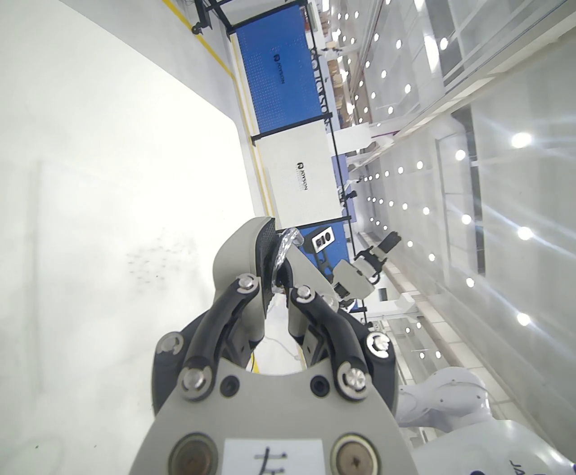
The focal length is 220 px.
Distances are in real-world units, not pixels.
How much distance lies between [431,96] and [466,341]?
5.867 m

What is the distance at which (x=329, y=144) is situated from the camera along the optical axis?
286.1 cm

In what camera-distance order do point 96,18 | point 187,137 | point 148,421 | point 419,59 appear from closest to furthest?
1. point 148,421
2. point 187,137
3. point 96,18
4. point 419,59

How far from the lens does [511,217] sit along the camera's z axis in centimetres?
362.4

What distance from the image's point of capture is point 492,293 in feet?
14.035

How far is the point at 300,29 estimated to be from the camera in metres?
2.498

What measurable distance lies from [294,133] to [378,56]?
5280mm

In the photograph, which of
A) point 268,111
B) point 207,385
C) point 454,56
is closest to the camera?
point 207,385

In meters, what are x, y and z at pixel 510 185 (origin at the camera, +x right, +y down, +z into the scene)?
(4.100, -0.927, 3.537)

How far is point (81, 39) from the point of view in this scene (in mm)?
215

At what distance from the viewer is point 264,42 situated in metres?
2.600

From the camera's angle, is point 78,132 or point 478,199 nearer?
point 78,132

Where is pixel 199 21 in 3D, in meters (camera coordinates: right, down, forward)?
(-0.768, -2.054, 1.908)

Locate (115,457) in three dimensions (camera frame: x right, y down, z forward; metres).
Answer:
(-0.169, 0.226, 0.195)

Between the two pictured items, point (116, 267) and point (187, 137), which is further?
point (187, 137)

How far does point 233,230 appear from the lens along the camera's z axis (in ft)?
1.781

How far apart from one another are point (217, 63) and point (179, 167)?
2545 millimetres

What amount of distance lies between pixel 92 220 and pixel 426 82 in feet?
21.363

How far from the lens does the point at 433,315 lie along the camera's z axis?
5.567 meters

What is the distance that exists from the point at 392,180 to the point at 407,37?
12.231 feet

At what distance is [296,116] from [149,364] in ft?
10.068

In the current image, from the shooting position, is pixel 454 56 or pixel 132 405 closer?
pixel 132 405

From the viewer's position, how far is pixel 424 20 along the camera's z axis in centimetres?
403.6
